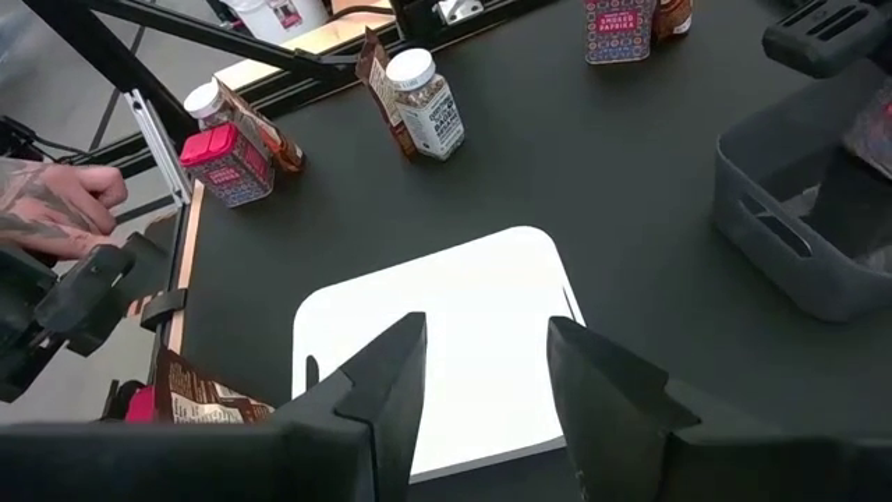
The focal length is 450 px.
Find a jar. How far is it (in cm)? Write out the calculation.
Position in the image: (425, 103)
Edge pixels: (401, 53), (449, 153)
Span in pixels = √((449 - 401)² + (153 - 53)²) = 111 px
Real span ≈ 10.9 cm
Depth = focal length × real span / span in pixels = 450 × 10.9 / 111 = 44.2 cm
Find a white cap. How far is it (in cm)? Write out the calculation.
Position in the image: (410, 69)
Edge pixels: (387, 78), (433, 61)
Span in pixels = √((433 - 387)² + (78 - 61)²) = 49 px
Real span ≈ 4.5 cm
Depth = focal length × real span / span in pixels = 450 × 4.5 / 49 = 41.3 cm
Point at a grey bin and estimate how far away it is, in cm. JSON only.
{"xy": [782, 152], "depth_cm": 34.3}
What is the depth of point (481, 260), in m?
0.313
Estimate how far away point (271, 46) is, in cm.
56.9
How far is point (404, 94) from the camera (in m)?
0.422
